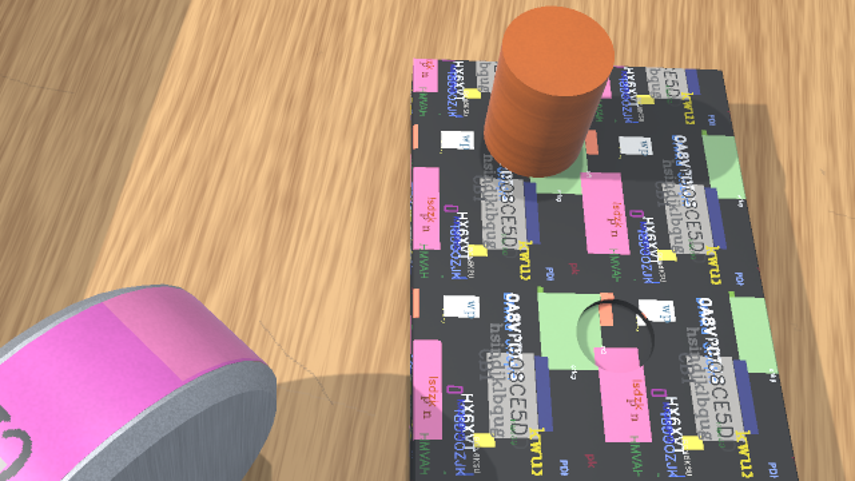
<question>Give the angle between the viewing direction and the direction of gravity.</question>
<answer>about 28 deg</answer>
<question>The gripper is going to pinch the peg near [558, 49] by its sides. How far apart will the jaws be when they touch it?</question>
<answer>about 3.0 cm</answer>
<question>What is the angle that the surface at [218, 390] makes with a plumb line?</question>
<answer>about 30 deg</answer>
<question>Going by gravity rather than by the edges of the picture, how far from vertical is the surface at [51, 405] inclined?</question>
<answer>about 86 deg</answer>
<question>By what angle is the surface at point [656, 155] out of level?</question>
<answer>about 0 deg</answer>
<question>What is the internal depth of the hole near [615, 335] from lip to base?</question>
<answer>about 0.3 cm</answer>
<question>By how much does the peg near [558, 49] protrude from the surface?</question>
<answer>about 4.1 cm</answer>
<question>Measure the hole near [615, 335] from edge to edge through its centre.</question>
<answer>about 2.2 cm</answer>
